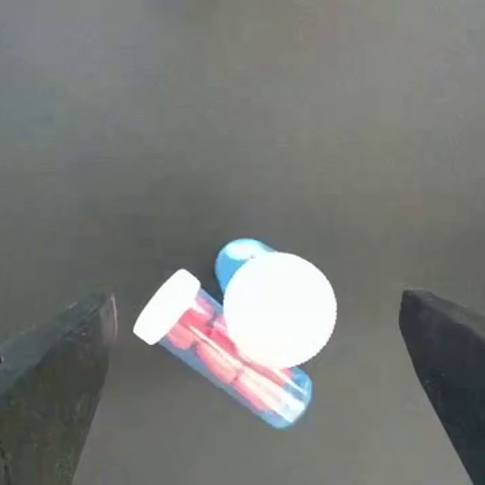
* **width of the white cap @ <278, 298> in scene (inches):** 1
